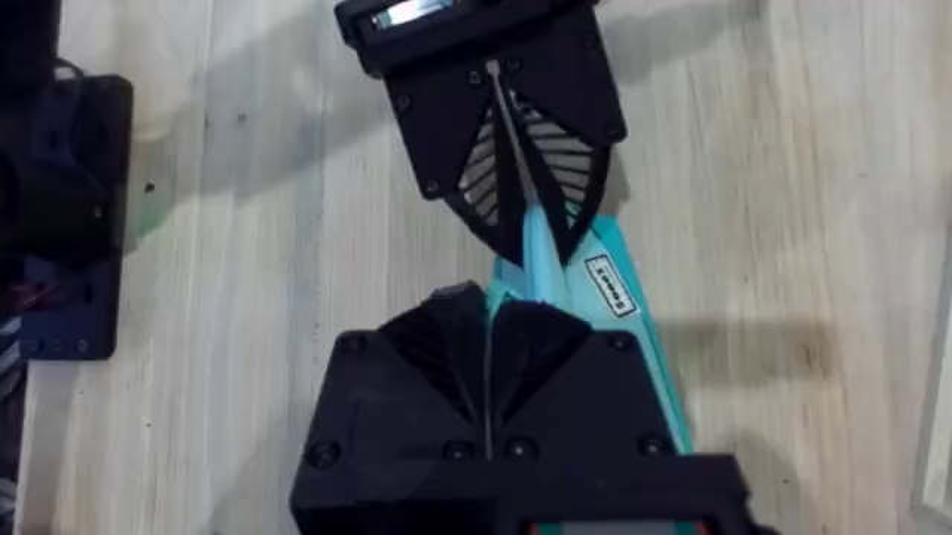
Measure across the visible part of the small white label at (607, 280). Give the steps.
True size ≈ 3.1 cm
Edges: (595, 258), (627, 315)
Size in pixels = √((627 − 595)² + (315 − 258)²) = 65 px
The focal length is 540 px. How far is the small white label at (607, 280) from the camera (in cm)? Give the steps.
Distance = focal length × true size / size in pixels = 540 × 3.1 / 65 = 25.8 cm
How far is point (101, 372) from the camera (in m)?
0.371
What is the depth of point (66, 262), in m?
0.370
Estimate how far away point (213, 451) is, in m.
0.349
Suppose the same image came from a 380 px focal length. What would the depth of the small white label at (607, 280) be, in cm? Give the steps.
Distance = focal length × true size / size in pixels = 380 × 3.1 / 65 = 18.1 cm
